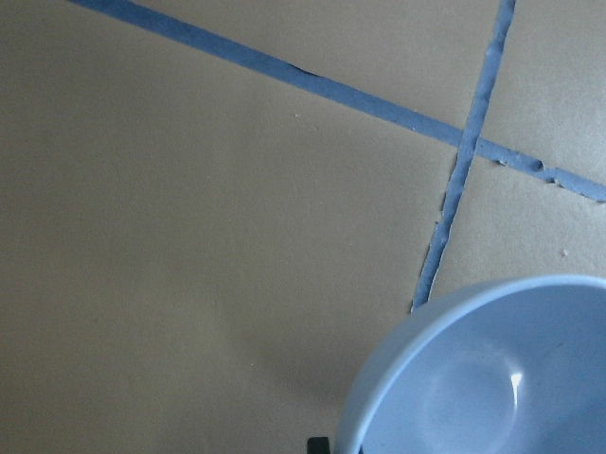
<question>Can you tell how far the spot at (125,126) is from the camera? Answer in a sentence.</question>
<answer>I'd estimate 21.0 centimeters.</answer>
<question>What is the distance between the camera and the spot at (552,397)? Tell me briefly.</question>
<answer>About 20.0 centimeters from the camera.</answer>
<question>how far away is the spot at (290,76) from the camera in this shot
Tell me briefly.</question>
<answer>Somewhere near 22.3 centimeters.</answer>
